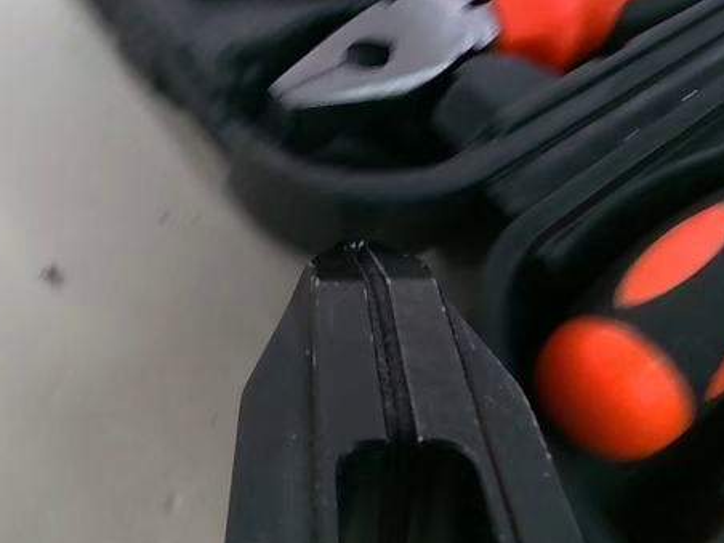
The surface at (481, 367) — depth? 0.070 m
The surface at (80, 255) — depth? 0.111 m
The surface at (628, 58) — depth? 0.119 m
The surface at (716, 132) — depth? 0.118 m
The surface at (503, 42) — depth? 0.120 m
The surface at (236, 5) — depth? 0.117 m
